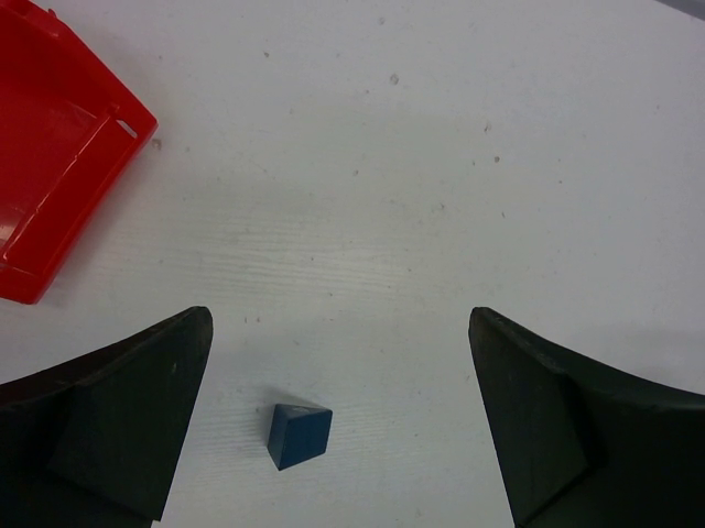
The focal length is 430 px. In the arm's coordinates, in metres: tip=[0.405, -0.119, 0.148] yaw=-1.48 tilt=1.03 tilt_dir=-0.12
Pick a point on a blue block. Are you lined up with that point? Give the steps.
Blue block: at (300, 429)
Going straight down, the gripper lands at: (271, 335)
Error right in the picture ~ 0.015 m
Error up in the picture ~ -0.056 m
Picture right, in the arm's axes = (cos(yaw), sin(yaw)) = (cos(-1.48), sin(-1.48)) = (0.091, -0.996)
Picture up, in the arm's axes = (-sin(yaw), cos(yaw)) = (0.996, 0.091)
Move = error right * picture right + error up * picture up = 0.015 * (0.091, -0.996) + (-0.056) * (0.996, 0.091) = (-0.054, -0.020) m
New position = tip + move = (0.405, -0.119) + (-0.054, -0.020) = (0.351, -0.139) m
Distance to move = sqrt((-0.054)**2 + (-0.020)**2) = 0.058 m
Lined up (within 0.02 m)? 0.058 >= 0.02, so no
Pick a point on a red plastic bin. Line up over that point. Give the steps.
Red plastic bin: at (74, 125)
Going straight down, the gripper lands at: (271, 335)
Error right in the picture ~ -0.120 m
Error up in the picture ~ 0.120 m
Picture right, in the arm's axes = (cos(yaw), sin(yaw)) = (cos(-1.48), sin(-1.48)) = (0.091, -0.996)
Picture up, in the arm's axes = (-sin(yaw), cos(yaw)) = (0.996, 0.091)
Move = error right * picture right + error up * picture up = -0.120 * (0.091, -0.996) + 0.120 * (0.996, 0.091) = (0.109, 0.130) m
New position = tip + move = (0.405, -0.119) + (0.109, 0.130) = (0.514, 0.011) m
Distance to move = sqrt(0.109**2 + 0.130**2) = 0.170 m
Lined up already (within 0.02 m)? 0.170 >= 0.02, so no
